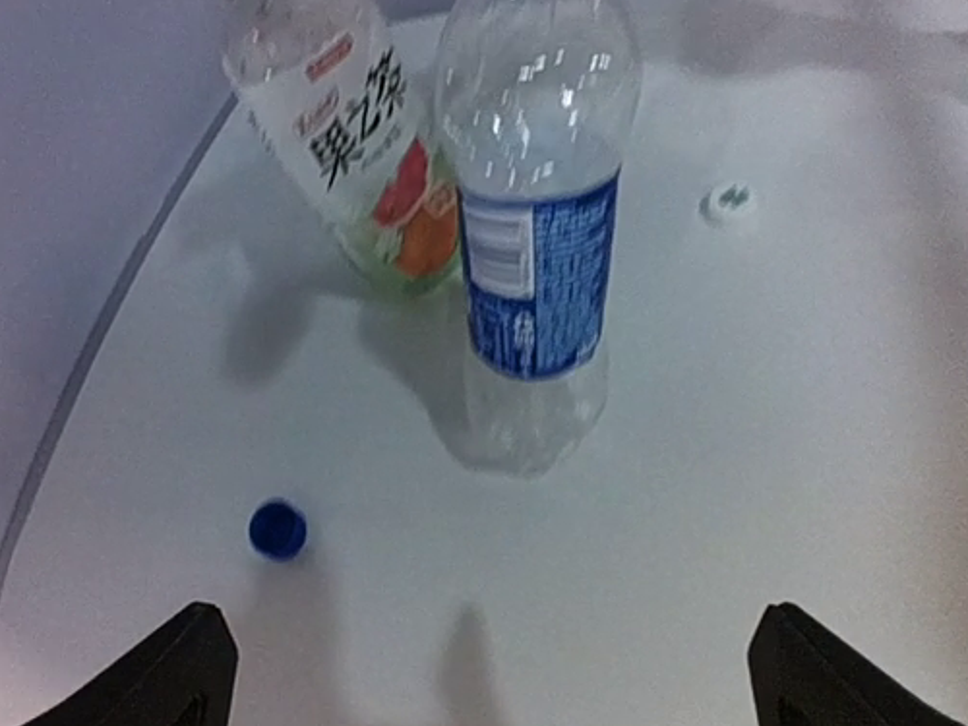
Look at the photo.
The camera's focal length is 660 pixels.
How far does the blue cap near 275,525 sit to either side of the jaws, in centimetres?
Answer:
11 centimetres to the left
Which way and how far, horizontally and vertically, to line the fingers up with the bottle near 539,59, in centimetres?
Answer:
1 centimetre to the right, then 8 centimetres up
Quick check: fingertips to the bottle near 539,59, along the approach axis, how far, in centimetres?
Answer:
13 centimetres
The blue label near 535,254: how do the jaws need to move on all three axes to get there, in centimetres?
Answer:
1 centimetre to the right, then 2 centimetres up, then 13 centimetres forward
